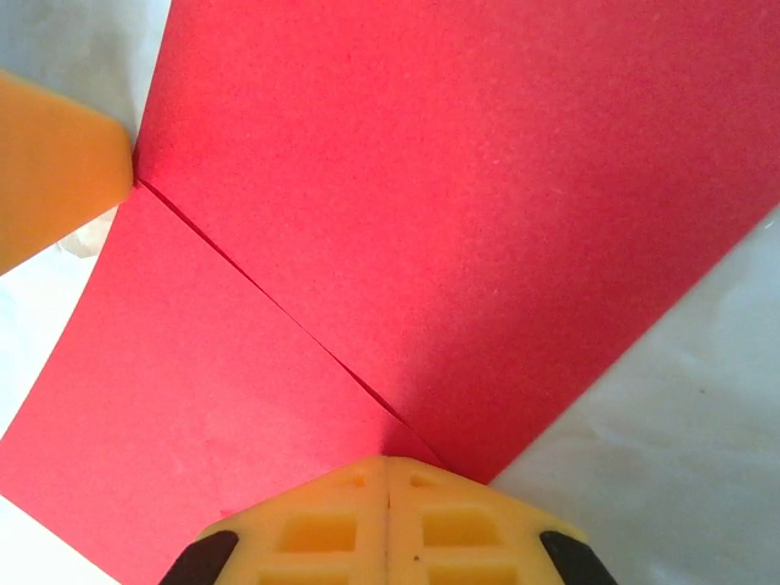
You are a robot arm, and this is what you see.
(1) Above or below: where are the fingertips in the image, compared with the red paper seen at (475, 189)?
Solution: In the image, the fingertips are below the red paper seen at (475, 189).
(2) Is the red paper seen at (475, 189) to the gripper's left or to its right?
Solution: The red paper seen at (475, 189) lies to the gripper's right.
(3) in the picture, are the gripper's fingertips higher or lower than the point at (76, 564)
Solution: The gripper's fingertips are higher in the picture.
